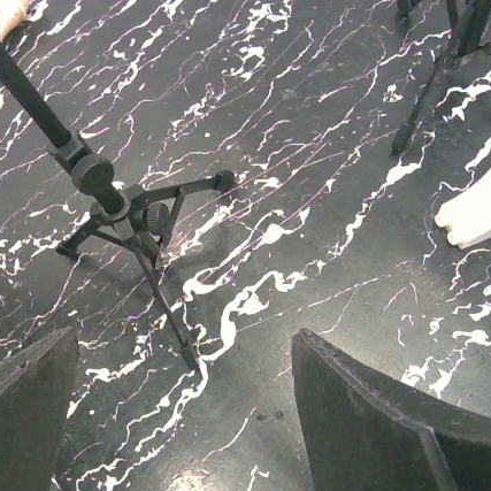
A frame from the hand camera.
**Question:** Compute the lateral displacement of the stand at x=463, y=48 from the center of the fingertips. Answer in millimeters. Roughly is fine. Write numbers in words.
**Answer:** Two hundred fourteen millimetres to the right.

**Question:** Checking: how far is the stand at x=463, y=48 from my camera right now, in millimeters? Roughly is fine. Write numbers in words.
**Answer:** Three hundred forty-three millimetres.

